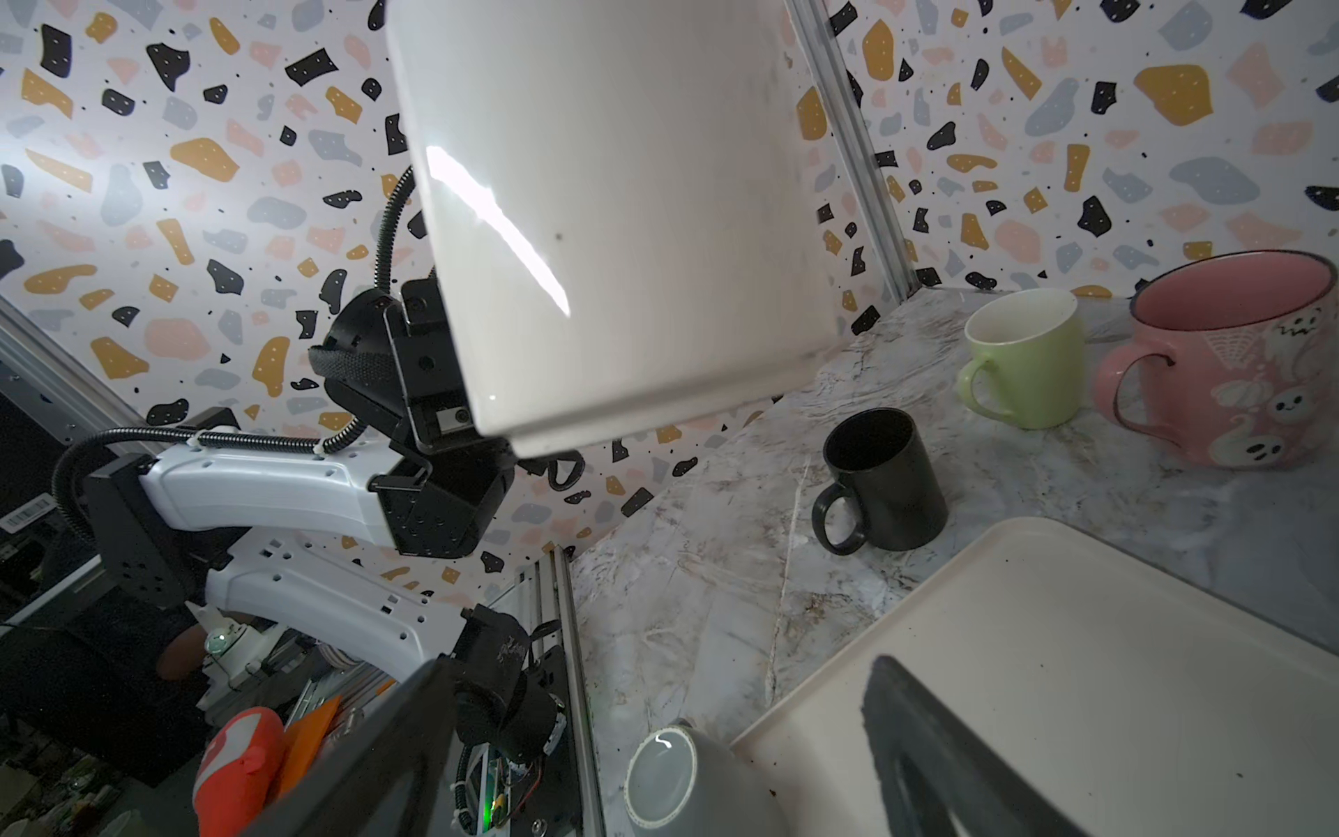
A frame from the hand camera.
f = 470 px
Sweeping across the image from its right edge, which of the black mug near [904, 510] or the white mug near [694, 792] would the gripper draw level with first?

the black mug

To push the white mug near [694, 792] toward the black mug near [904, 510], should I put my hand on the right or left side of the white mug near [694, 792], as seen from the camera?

left

